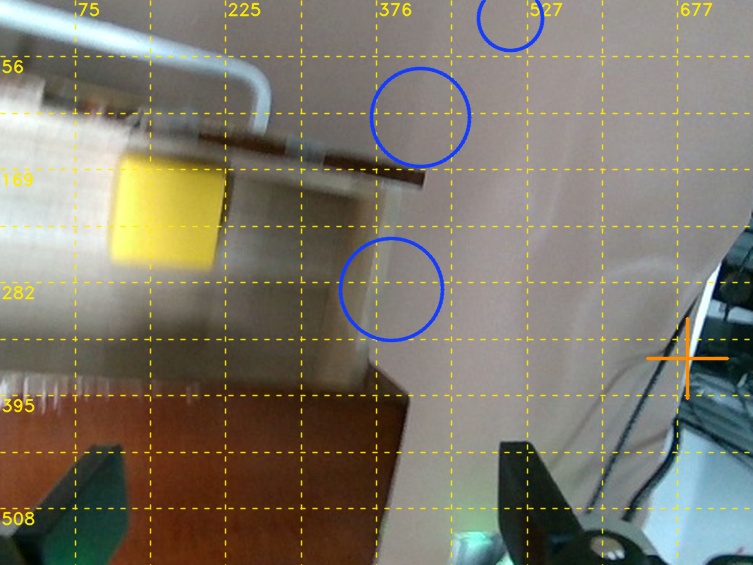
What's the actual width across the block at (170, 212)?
5.5 centimetres

